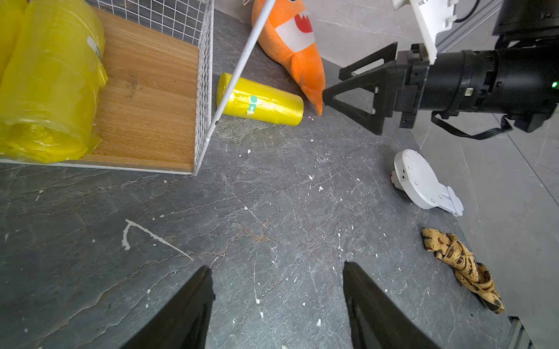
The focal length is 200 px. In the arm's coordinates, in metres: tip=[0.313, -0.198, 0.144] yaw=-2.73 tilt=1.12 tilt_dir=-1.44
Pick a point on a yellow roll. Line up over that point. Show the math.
Yellow roll: at (259, 102)
Going straight down, the gripper lands at: (211, 289)
Offset right in the image ≈ 0.018 m
Offset up in the image ≈ 0.220 m
Image right, in the arm's axes = (cos(yaw), sin(yaw)) = (cos(-2.73), sin(-2.73)) = (-0.916, -0.400)
Image up, in the arm's axes = (-sin(yaw), cos(yaw)) = (0.400, -0.916)
Move = offset right · image right + offset up · image up = 0.018 · (-0.916, -0.400) + 0.220 · (0.400, -0.916) = (0.072, -0.209) m
Target = tip + move = (0.313, -0.198) + (0.072, -0.209) = (0.385, -0.407) m
Length of the move = √(0.072² + (-0.209)²) = 0.221 m
Lined up before the move (within 0.02 m)? 0.221 ≥ 0.02, so no
